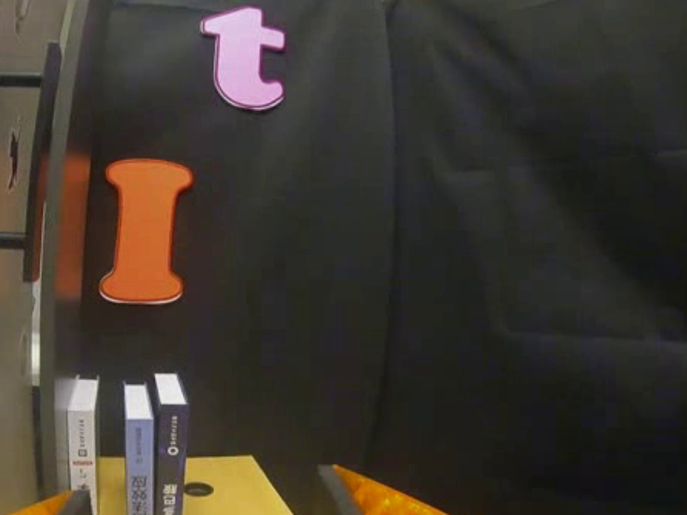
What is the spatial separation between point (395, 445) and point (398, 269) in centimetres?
48.4

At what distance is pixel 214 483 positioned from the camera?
0.86 meters

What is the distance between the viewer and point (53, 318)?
39.8cm

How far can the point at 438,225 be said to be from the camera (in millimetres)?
1132

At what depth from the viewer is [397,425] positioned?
3.755ft

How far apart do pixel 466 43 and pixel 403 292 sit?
0.70 m

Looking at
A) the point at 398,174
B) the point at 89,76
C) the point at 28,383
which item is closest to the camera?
the point at 28,383

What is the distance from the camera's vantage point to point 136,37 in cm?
89.7

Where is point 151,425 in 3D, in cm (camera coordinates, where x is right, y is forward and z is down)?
(-23.3, 55.3, 24.4)

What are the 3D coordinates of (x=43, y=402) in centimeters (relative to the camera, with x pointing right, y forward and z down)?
(-28.5, 39.4, 16.4)

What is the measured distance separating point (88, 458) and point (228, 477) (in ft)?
1.41

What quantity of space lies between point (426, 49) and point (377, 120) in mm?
275

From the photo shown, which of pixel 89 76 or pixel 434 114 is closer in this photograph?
pixel 89 76

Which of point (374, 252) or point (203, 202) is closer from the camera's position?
point (203, 202)

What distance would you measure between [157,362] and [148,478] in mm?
412

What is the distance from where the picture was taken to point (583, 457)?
2.640 feet

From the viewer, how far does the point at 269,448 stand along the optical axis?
1.06m

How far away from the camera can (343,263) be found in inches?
44.15

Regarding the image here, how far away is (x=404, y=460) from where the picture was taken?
110.9cm

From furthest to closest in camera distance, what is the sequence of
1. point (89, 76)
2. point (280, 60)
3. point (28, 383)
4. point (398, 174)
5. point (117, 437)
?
point (398, 174) → point (280, 60) → point (117, 437) → point (89, 76) → point (28, 383)

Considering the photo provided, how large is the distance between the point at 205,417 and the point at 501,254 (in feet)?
2.46

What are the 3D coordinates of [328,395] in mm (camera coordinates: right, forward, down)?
(-24, 1116, 365)

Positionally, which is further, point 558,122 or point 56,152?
point 558,122
